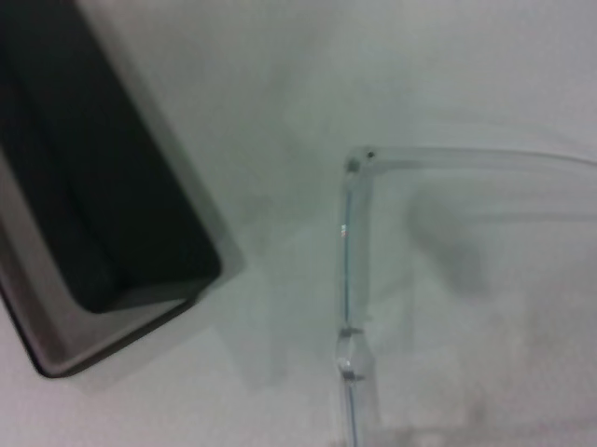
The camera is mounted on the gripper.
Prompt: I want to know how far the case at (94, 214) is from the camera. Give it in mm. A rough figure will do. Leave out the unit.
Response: 167

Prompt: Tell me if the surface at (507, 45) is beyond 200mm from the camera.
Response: yes

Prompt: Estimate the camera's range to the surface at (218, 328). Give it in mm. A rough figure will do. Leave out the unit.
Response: 225

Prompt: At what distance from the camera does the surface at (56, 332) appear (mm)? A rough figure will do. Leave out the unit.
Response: 227

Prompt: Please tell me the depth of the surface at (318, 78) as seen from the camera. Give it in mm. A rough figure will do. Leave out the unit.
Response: 249

